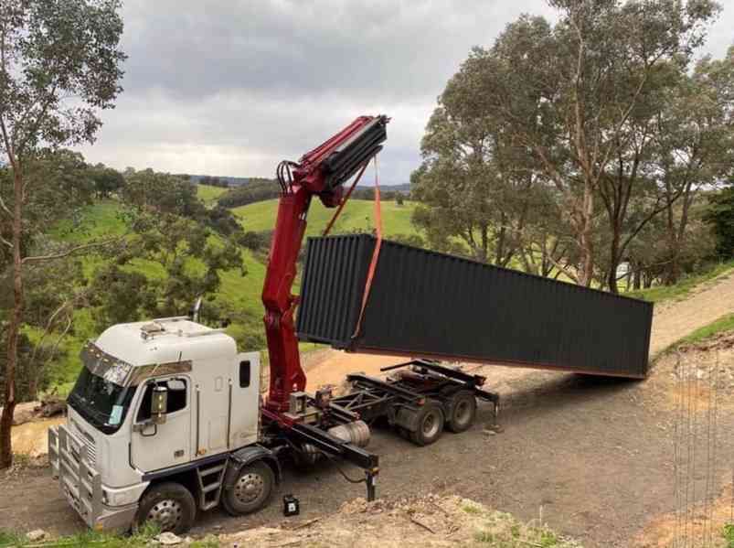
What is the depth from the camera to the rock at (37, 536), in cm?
685.9
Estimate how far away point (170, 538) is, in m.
6.375
